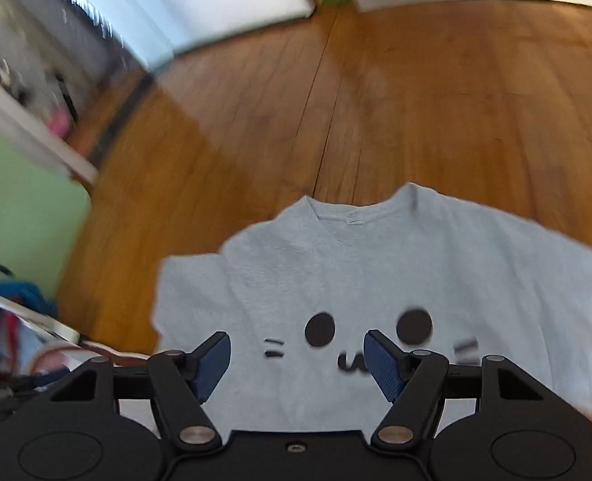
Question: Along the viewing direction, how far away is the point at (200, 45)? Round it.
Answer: Maybe 45 inches.

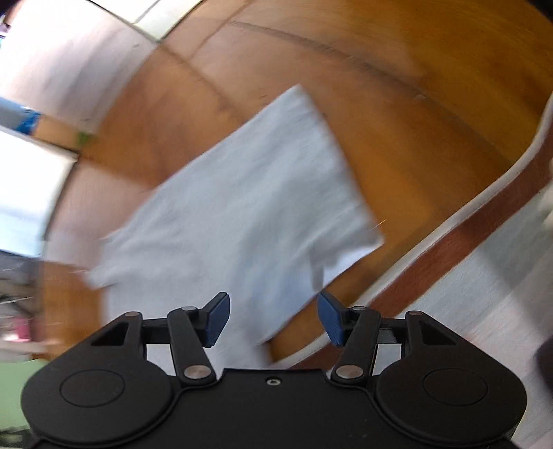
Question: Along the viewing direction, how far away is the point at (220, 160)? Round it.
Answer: Maybe 11 inches.

